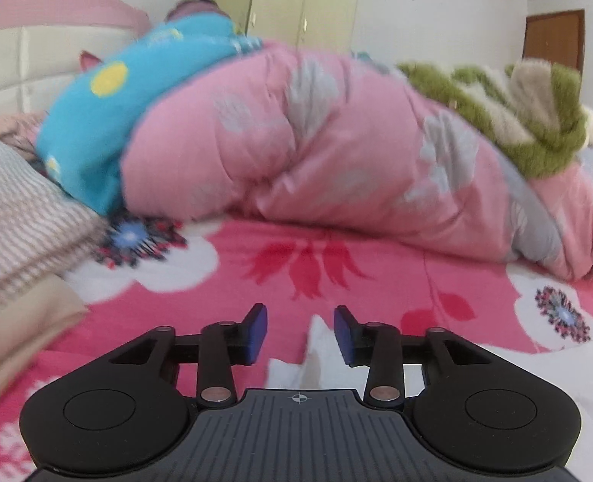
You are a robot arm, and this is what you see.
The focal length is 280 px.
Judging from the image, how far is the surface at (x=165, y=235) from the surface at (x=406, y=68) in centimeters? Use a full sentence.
A straight line from the surface at (x=165, y=235) to the surface at (x=406, y=68) would be 47.8 centimetres long.
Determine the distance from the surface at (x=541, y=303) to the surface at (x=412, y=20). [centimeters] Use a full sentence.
distance from the surface at (x=541, y=303) to the surface at (x=412, y=20) is roughly 237.6 centimetres
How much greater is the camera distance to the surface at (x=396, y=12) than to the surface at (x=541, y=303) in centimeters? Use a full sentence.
Along the viewing axis, the surface at (x=396, y=12) lies beyond the surface at (x=541, y=303) by 132.5 centimetres.
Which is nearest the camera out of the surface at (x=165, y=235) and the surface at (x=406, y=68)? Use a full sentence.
In the comparison between the surface at (x=165, y=235) and the surface at (x=406, y=68), the closer to the camera is the surface at (x=165, y=235).
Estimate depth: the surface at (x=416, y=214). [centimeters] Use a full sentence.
The camera sees the surface at (x=416, y=214) at a depth of 32.3 centimetres.
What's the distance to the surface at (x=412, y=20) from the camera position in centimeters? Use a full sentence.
The image puts the surface at (x=412, y=20) at a depth of 164.5 centimetres.
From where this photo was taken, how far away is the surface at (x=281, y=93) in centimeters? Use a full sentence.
Relative to the camera, the surface at (x=281, y=93) sits at a depth of 31.1 centimetres.
